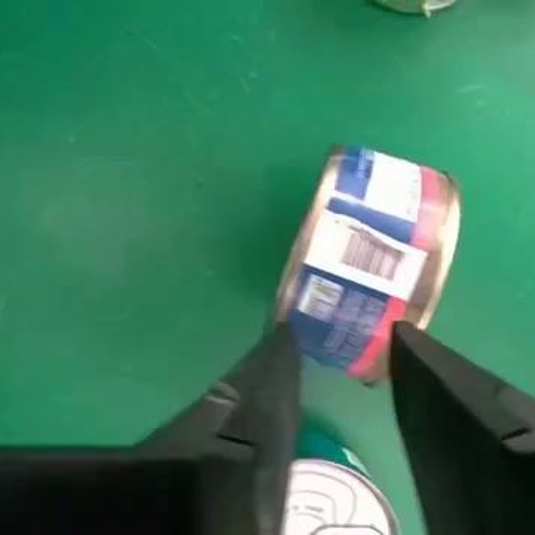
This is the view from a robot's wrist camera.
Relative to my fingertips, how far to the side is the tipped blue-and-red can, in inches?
Right: 0.2 inches
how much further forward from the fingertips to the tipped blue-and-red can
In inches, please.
0.6 inches
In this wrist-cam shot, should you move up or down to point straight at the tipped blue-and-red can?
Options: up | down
up
